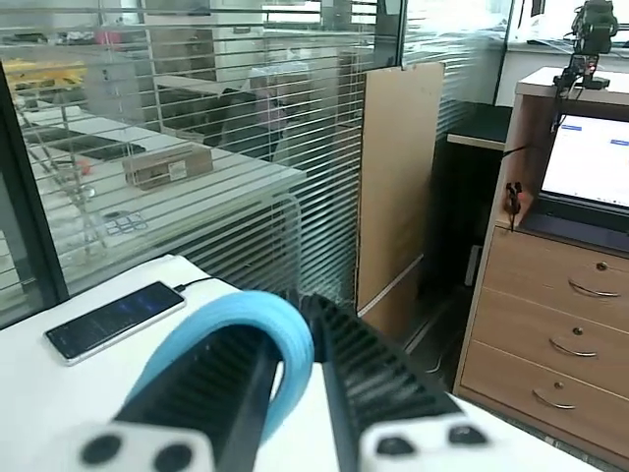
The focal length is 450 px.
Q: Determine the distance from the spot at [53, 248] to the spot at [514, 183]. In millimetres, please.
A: Approximately 1035 millimetres.
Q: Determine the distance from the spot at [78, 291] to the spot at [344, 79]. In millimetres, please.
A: Approximately 730 millimetres.
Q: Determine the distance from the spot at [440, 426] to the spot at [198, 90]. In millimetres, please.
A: Approximately 781 millimetres.
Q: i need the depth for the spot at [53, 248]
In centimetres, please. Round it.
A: That's 65 centimetres.
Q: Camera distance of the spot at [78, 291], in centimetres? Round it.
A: 71 centimetres.
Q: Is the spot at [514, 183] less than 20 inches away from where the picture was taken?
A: no
